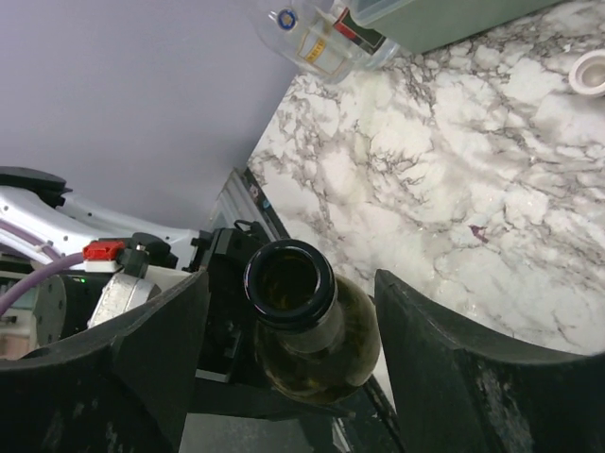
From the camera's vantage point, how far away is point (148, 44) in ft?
2.11

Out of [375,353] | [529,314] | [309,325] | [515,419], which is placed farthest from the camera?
[529,314]

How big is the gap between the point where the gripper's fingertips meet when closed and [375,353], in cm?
7.4

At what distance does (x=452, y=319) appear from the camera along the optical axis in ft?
0.30

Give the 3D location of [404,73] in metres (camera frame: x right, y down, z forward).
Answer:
(0.139, -0.221, 0.521)

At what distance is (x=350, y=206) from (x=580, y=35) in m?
0.32

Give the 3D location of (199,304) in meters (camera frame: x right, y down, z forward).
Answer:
(-0.038, 0.027, 0.132)

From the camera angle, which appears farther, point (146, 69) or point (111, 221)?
point (146, 69)

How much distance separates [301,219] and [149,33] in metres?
0.41

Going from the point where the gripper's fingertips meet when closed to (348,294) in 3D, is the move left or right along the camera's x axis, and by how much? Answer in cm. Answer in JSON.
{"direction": "right", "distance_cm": 2.7}

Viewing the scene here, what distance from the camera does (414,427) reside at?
91 mm

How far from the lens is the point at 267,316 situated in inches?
4.37

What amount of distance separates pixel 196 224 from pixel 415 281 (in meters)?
0.62

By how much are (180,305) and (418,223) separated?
380mm

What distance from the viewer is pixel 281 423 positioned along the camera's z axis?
0.55m

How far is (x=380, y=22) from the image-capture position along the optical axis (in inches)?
16.82

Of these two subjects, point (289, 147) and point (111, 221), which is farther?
point (289, 147)

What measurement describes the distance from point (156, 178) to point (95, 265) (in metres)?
0.63

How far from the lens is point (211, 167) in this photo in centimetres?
83.3

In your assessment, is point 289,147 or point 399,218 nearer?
point 399,218

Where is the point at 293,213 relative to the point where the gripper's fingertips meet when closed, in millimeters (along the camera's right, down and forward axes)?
(-15, -46, 500)

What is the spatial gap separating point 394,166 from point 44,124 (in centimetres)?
60.8

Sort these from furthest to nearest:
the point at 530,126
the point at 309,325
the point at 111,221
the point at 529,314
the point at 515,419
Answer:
1. the point at 111,221
2. the point at 530,126
3. the point at 529,314
4. the point at 309,325
5. the point at 515,419

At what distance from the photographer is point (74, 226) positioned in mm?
402

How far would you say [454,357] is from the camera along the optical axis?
0.07 m

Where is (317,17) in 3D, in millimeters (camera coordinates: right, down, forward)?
(17, -304, 526)

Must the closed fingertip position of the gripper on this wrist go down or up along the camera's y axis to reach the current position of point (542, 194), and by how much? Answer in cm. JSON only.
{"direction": "up", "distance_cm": 5.2}
